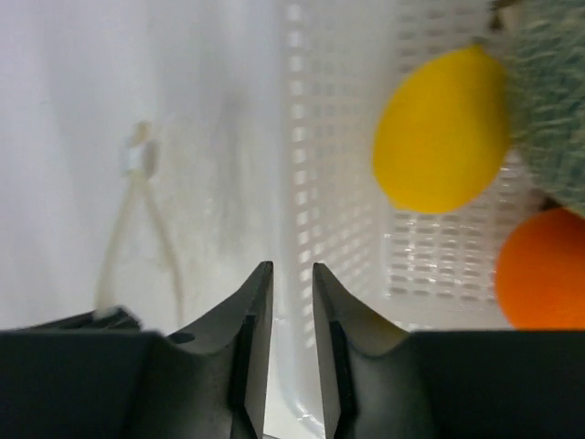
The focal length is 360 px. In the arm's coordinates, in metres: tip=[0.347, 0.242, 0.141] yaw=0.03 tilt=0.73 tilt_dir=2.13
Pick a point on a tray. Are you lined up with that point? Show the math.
Tray: pixel (320, 137)
Spot straight below the gripper: (364, 209)
Error right in the picture ≈ -0.033 m
Error up in the picture ≈ 0.051 m
Picture right, in the arm's axes = (cos(yaw), sin(yaw)) = (cos(0.03), sin(0.03)) = (1.000, 0.030)
Picture up, in the arm's axes = (-sin(yaw), cos(yaw)) = (-0.030, 1.000)
Move = error right · picture right + error up · picture up = -0.033 · (1.000, 0.030) + 0.051 · (-0.030, 1.000) = (-0.035, 0.050) m
New position = tip + move = (0.347, 0.242) + (-0.035, 0.050) = (0.312, 0.292) m
Distance to move = √((-0.035)² + 0.050²) = 0.061 m
Lined up (within 0.02 m)? 0.061 ≥ 0.02, so no
